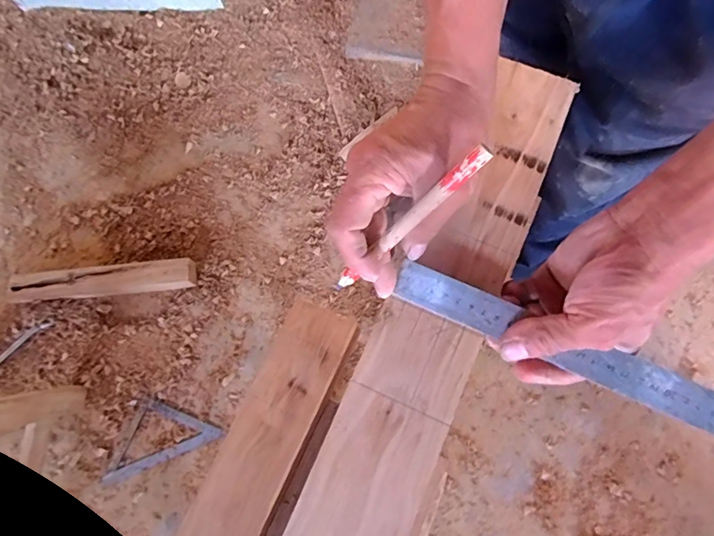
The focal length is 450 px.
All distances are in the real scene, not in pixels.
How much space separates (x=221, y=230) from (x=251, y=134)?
0.286 metres

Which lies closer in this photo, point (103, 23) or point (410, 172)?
point (410, 172)

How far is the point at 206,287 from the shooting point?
3.637 feet

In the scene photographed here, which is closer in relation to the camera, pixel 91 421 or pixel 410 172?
pixel 410 172

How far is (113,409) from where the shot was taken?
3.393ft

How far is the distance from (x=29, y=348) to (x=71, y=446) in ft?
0.832

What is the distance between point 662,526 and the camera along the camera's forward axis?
975 millimetres

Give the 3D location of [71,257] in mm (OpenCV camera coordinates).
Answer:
(-716, -27, 1135)

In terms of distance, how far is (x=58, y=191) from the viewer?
1.197 metres

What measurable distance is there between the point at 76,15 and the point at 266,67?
1.830ft

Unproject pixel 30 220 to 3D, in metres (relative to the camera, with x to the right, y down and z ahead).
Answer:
(-0.843, -0.123, 1.169)

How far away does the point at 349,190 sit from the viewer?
0.933ft

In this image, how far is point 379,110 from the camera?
1.212 metres

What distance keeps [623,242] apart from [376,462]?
0.215 m

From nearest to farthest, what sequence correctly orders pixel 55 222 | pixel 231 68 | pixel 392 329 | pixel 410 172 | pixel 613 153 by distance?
pixel 410 172
pixel 392 329
pixel 613 153
pixel 55 222
pixel 231 68

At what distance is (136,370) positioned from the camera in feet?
3.479

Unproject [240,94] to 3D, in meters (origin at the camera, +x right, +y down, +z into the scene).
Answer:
(-0.327, -0.488, 1.270)

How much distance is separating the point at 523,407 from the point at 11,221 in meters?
1.352

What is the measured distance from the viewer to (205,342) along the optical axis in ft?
3.532

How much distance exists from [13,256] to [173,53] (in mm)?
681

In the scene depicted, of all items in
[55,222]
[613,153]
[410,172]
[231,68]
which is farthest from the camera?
[231,68]

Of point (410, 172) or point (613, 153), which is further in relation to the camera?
point (613, 153)

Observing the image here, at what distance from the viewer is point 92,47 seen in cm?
127.4
